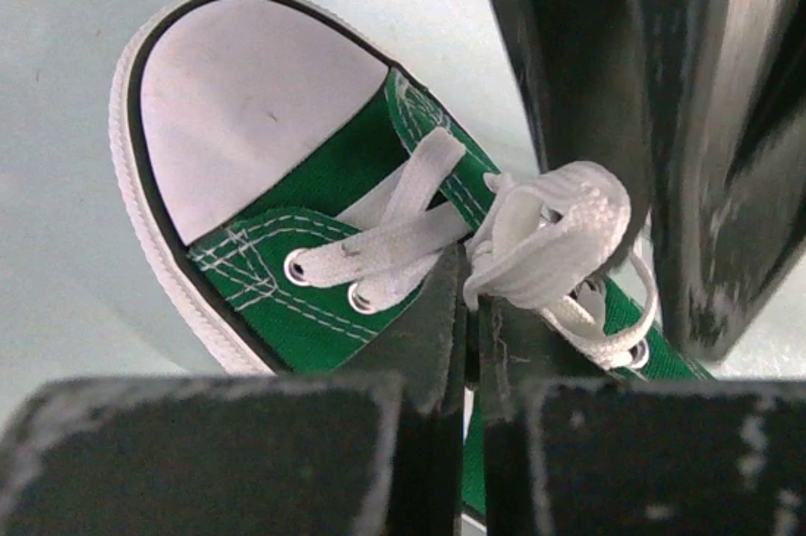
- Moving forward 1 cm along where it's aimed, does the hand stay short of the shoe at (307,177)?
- yes
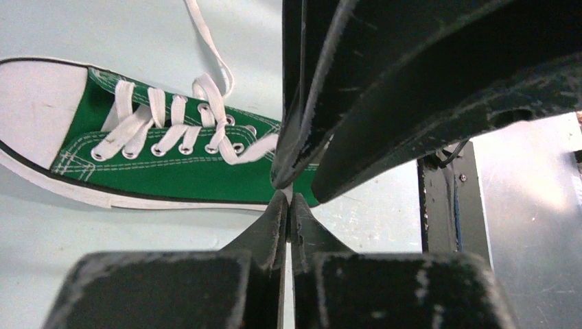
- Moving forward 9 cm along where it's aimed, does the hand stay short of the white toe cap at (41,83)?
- no
